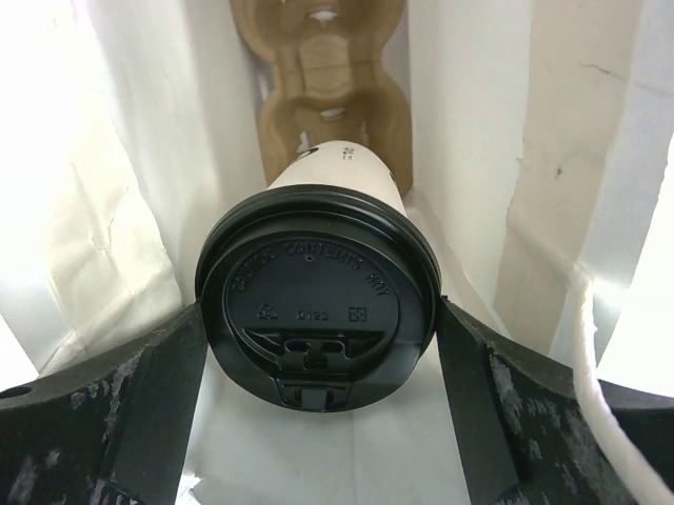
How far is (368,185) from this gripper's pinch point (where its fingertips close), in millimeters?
51

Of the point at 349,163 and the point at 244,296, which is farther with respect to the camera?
the point at 349,163

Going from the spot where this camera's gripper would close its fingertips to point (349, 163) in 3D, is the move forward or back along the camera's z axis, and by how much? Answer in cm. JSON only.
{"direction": "forward", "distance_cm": 3.6}

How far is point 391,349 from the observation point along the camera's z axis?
0.466 ft

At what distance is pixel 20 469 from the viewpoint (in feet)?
0.20

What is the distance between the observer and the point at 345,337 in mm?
143

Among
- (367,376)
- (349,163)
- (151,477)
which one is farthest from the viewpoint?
(349,163)

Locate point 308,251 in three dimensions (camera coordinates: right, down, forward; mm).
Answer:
(-10, -1, 128)

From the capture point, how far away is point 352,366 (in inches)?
5.84

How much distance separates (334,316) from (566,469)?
84mm

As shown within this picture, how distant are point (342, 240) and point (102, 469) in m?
0.08

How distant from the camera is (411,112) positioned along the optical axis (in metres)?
0.26

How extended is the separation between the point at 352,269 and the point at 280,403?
0.06 metres

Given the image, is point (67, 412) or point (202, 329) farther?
point (202, 329)

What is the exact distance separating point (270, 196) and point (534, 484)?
0.329 feet

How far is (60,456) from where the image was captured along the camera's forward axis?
0.222ft

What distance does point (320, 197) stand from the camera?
12.8cm

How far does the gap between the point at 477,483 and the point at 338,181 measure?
4.15 inches

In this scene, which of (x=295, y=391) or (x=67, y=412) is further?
(x=295, y=391)

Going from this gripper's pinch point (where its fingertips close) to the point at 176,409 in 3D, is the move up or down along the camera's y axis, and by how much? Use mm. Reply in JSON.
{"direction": "down", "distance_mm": 23}

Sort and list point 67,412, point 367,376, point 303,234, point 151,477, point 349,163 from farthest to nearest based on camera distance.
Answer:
point 349,163 → point 367,376 → point 303,234 → point 151,477 → point 67,412

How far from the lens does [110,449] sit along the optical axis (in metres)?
0.08

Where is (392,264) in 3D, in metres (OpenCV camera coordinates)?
(0.016, 0.003, 0.126)

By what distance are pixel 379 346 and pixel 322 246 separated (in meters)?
0.04

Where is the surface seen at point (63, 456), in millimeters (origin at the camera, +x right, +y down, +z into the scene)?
(-46, 34, 69)

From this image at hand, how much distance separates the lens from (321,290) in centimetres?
13.4

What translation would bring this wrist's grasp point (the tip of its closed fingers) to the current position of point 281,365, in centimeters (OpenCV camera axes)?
(-1.5, 2.1, 0.1)
